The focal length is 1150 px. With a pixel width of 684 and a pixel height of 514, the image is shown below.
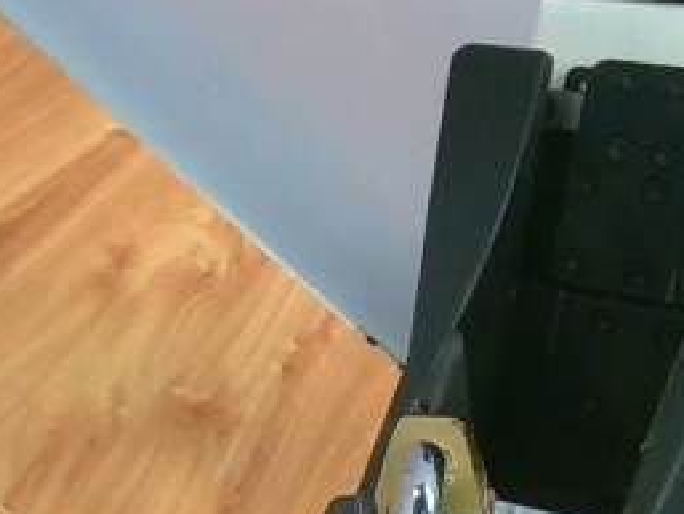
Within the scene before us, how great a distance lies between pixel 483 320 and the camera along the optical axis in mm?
234

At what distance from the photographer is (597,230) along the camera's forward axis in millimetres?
248

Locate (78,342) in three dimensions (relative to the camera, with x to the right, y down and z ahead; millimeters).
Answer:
(-139, 47, 621)

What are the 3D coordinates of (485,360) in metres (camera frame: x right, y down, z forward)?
(0.031, 0.022, 0.241)

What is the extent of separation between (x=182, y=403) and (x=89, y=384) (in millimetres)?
58

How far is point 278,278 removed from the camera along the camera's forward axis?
766 mm

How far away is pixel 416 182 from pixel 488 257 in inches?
22.72

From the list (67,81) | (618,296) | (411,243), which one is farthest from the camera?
(411,243)

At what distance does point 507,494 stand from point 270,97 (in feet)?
1.917

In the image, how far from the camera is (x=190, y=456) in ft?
2.033

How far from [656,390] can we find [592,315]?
2.1 cm

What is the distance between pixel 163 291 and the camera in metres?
0.688

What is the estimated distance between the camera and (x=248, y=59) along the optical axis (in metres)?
0.803

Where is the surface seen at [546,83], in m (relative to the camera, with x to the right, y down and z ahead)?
(0.044, -0.036, 0.248)

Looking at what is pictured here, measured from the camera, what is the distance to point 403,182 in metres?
0.810

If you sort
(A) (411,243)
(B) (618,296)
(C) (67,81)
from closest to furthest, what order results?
(B) (618,296)
(C) (67,81)
(A) (411,243)

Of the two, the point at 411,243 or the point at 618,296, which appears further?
the point at 411,243

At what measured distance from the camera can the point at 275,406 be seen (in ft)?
2.249

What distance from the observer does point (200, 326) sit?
0.688m

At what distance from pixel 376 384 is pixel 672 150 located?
53.4 centimetres

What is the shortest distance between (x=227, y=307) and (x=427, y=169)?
17.8 centimetres

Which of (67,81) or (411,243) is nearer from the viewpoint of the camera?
(67,81)
